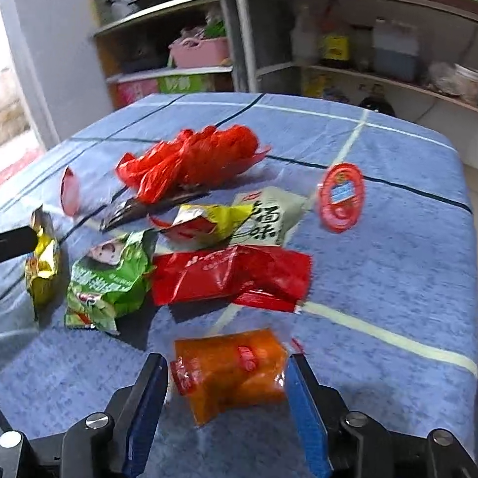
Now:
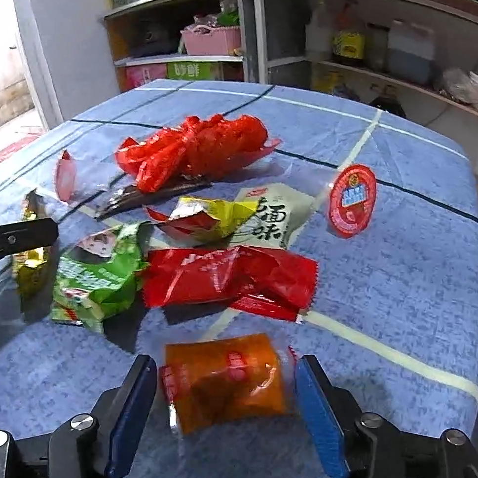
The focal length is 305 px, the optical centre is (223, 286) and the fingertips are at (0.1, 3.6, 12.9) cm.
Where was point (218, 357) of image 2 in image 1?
[225, 351]
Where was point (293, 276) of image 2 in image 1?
[289, 270]
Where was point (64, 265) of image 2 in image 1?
[76, 273]
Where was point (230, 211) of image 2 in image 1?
[227, 215]
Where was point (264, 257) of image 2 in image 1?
[261, 254]
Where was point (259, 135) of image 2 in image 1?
[250, 143]
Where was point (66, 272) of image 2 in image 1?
[79, 279]
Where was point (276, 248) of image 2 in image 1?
[272, 246]
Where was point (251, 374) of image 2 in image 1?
[259, 364]
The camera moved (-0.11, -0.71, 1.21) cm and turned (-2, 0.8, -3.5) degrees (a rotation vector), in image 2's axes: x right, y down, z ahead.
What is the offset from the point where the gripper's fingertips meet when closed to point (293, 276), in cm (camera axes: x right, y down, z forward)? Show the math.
Same point in image 1: (289, 270)
Lens distortion: small
Corrected for the turn = (289, 270) rotated by (2, -0.8, 3.5) degrees = (286, 263)
Parallax in y = 263 - 276 = -13 px
Pixels from centre = 263 - 286 = -23 px
Depth = (focal length * move down - pixels from centre * move ahead) / parallax = (305 * (-0.71) - (-23) * 1.21) / (-13) = (-216.55 - (-27.83)) / (-13) = -188.72 / (-13) = 14.5 cm
Right of the camera = (x - centre x) * depth / focal length = (293 - 223) * 14.5 / 305 = 3.3 cm
Down from the camera = (y - centre y) * depth / focal length = (276 - 286) * 14.5 / 305 = -0.5 cm
From the fingertips = (right, down, depth) - fingertips = (3.3, -0.5, 14.5) - (0.1, 3.6, 12.9) = (3.2, -4.1, 1.6) cm
Between the fingers? no
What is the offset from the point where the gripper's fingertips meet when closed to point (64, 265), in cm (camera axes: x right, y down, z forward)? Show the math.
Same point in image 1: (76, 273)
Lens distortion: large, but it mostly cancels out here
Corrected for the turn = (76, 273) rotated by (2, -0.8, 3.5) degrees = (72, 253)
Parallax in y = 253 - 265 = -12 px
Pixels from centre = 253 - 286 = -33 px
Depth = (focal length * move down - pixels from centre * move ahead) / parallax = (305 * (-0.71) - (-33) * 1.21) / (-12) = (-216.55 - (-39.93)) / (-12) = -176.62 / (-12) = 14.7 cm
Right of the camera: about -8.5 cm
Down from the camera: about -1.1 cm
From the fingertips = (right, down, depth) - fingertips = (-8.5, -1.1, 14.7) - (0.1, 3.6, 12.9) = (-8.6, -4.7, 1.8) cm
Between the fingers? no
